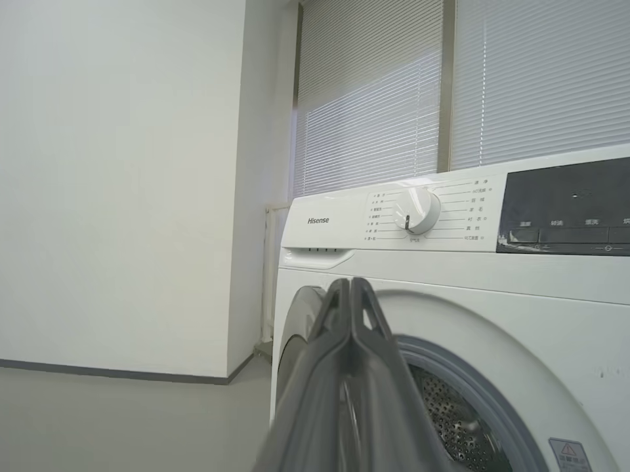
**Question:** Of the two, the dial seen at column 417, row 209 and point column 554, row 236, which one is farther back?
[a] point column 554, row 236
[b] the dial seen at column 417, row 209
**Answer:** [b]

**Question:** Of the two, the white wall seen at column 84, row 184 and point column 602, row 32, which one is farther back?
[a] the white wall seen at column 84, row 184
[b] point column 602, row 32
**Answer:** [a]

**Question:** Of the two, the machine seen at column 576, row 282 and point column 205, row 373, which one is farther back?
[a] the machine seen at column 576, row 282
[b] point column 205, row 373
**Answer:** [b]

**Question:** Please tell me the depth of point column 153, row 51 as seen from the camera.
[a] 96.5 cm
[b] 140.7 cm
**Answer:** [b]

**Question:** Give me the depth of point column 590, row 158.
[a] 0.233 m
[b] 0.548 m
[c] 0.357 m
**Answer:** [a]

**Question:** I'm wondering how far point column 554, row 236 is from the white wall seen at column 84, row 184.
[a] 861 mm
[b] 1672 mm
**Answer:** [b]

